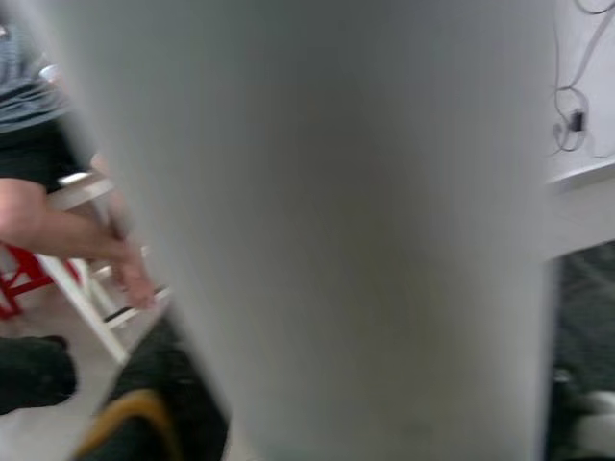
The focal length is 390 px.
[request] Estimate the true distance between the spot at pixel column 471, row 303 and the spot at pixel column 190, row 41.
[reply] 6.2 cm
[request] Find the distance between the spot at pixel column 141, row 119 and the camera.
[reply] 7.1 cm
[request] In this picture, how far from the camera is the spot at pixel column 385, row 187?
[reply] 5.5 cm
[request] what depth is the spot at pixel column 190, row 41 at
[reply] 6.1 cm
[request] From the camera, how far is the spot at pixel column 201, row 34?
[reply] 6.0 cm
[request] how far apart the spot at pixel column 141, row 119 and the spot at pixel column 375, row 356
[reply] 5.9 cm
